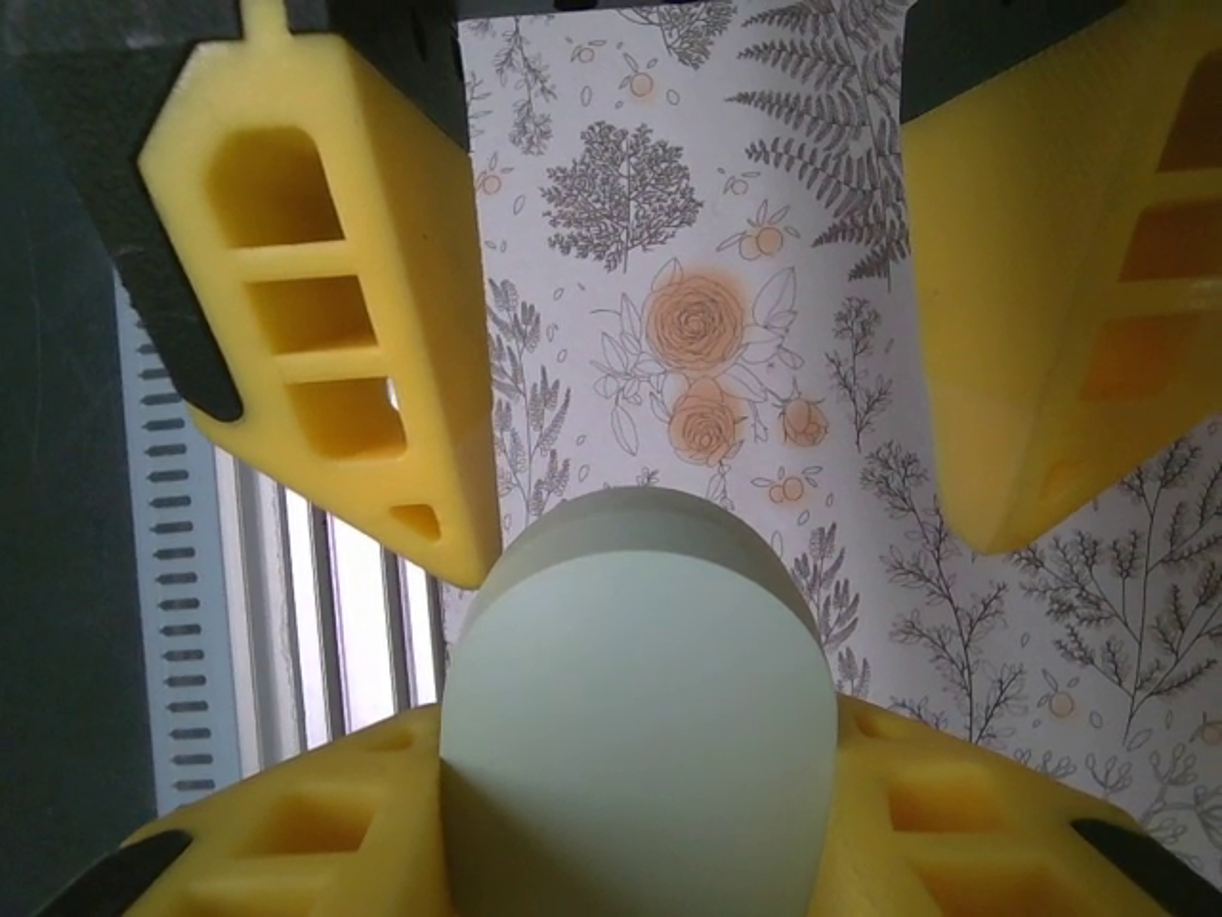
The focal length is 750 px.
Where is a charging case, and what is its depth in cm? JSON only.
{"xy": [640, 709], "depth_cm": 7.0}
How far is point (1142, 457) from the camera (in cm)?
8.2
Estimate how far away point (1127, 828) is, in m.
0.060
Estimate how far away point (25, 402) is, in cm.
32.3
